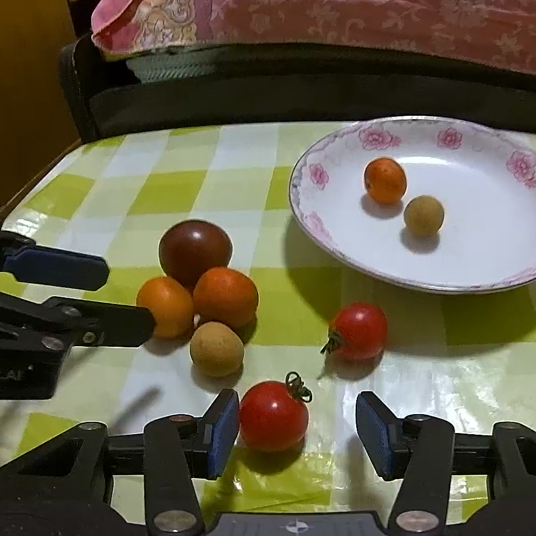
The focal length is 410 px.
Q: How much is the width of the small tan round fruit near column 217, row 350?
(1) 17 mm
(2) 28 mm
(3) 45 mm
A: (2) 28 mm
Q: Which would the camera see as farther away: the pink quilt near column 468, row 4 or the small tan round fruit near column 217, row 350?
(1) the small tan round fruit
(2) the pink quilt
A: (2) the pink quilt
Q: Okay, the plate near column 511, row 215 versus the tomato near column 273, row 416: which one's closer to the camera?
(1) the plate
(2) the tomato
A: (2) the tomato
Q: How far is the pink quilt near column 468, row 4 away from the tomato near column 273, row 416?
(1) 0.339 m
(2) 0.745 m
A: (1) 0.339 m
